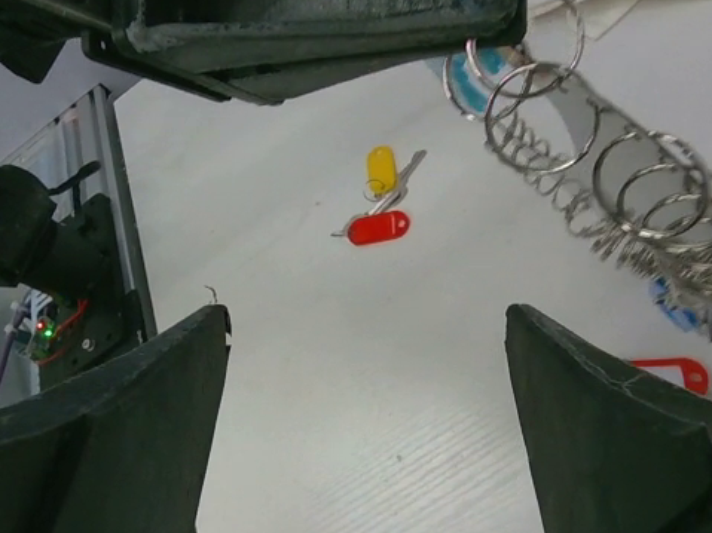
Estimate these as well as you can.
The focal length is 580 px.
- For a person standing opposite the camera and facing it, which side of the red tag at (x=687, y=373) is the yellow-tagged key at (x=382, y=172) on from their point of view, left or right?
A: right
B: left
- A
- Does moving the red tag at (x=687, y=373) a short way to the left in the image take it farther from the yellow-tagged key at (x=382, y=172)?
A: yes
B: no
- B
